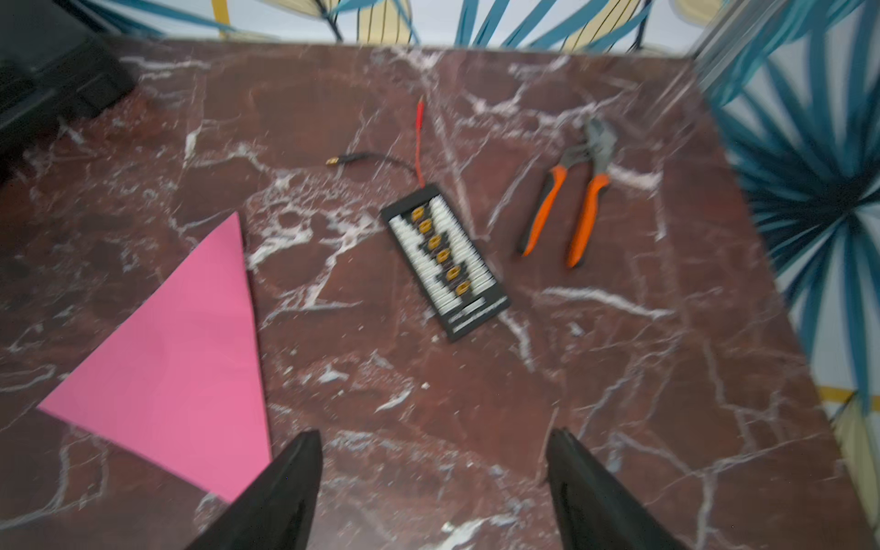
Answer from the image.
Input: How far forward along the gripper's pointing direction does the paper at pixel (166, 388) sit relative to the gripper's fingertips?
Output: 13.5 cm.
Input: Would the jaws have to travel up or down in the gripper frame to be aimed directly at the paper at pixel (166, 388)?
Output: Down.
